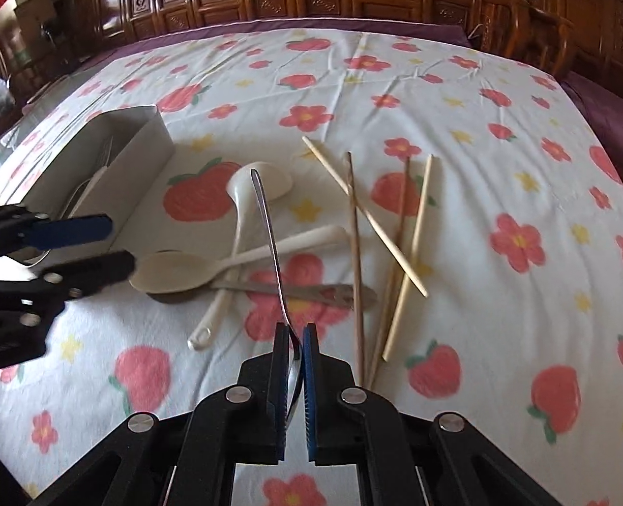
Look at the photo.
A string stretched from the metal utensil located at (297, 293) to the white spoon located at (216, 316) would measure 5.6 cm.
The scene depth at the flowered tablecloth located at (501, 168) is 25.9 cm.
Measured from the camera, the metal utensil located at (297, 293) is 20.3 cm away.
Straight-line distance, the white ladle located at (275, 181) to the flowered tablecloth located at (501, 168): 21.8 cm.
